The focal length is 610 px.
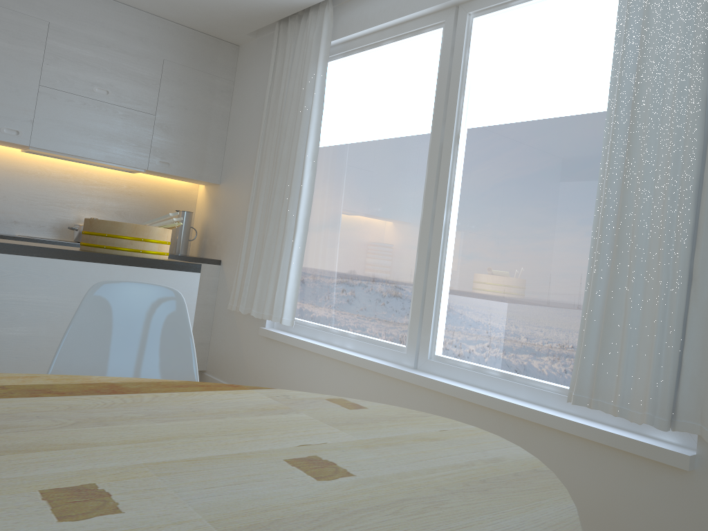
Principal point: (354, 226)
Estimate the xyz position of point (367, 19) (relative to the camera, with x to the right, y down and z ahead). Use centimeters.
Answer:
(8, -126, 373)

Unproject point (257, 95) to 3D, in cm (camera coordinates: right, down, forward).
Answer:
(-73, -100, 466)

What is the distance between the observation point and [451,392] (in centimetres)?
277

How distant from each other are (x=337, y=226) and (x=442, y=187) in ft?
2.97

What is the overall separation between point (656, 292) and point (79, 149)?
373 cm

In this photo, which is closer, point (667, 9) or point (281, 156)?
point (667, 9)

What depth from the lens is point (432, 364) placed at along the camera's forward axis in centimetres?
303

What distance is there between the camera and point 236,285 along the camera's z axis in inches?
170

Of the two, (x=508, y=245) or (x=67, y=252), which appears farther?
(x=508, y=245)

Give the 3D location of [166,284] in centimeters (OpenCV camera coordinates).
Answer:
(-80, 25, 260)

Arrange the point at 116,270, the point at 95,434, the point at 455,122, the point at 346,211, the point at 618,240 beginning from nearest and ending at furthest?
the point at 95,434 < the point at 618,240 < the point at 116,270 < the point at 455,122 < the point at 346,211

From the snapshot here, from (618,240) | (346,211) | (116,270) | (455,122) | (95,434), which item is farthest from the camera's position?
(346,211)

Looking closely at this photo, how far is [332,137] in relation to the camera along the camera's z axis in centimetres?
400

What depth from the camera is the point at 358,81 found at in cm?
387

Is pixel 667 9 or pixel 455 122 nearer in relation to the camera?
pixel 667 9

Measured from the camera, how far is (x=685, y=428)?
197 cm

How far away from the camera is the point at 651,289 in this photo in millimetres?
2094

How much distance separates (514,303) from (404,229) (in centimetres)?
82

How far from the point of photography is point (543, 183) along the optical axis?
2.72m

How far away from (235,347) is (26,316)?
2.23 m

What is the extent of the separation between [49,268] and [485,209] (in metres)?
1.91

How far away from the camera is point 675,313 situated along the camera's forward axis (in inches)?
79.3

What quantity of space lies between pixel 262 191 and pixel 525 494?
354 cm
